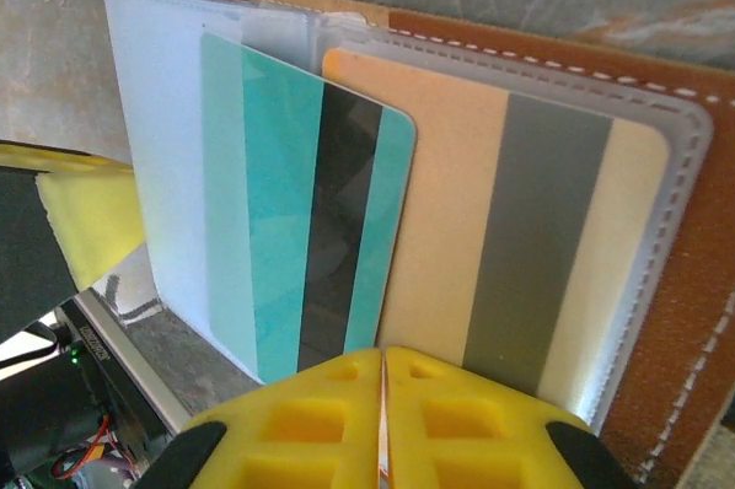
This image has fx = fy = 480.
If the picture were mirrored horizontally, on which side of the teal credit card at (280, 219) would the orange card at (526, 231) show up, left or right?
left
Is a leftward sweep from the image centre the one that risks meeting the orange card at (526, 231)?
no
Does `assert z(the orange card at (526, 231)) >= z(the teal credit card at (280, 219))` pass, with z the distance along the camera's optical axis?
no
